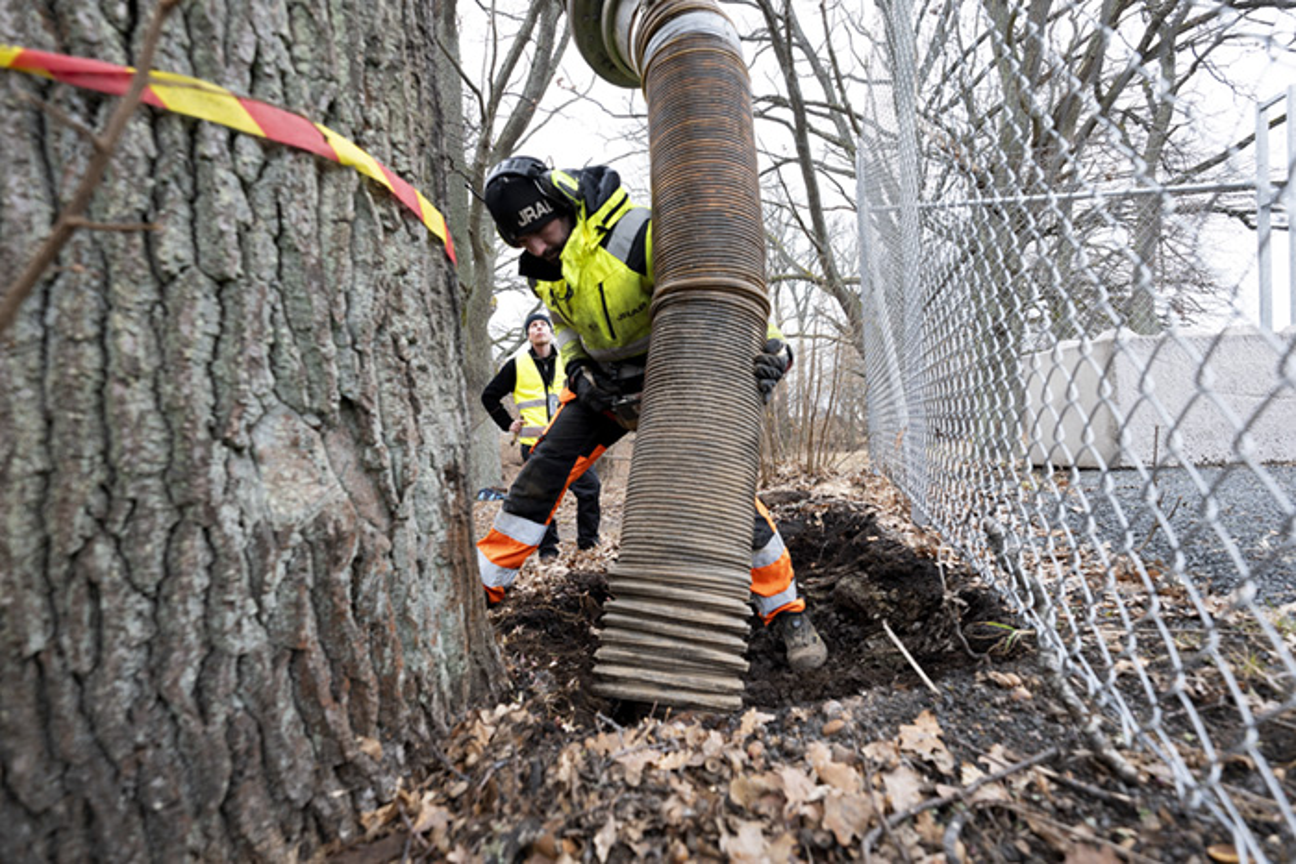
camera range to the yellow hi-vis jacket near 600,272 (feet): 7.1
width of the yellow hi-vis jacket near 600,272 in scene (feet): 1.9
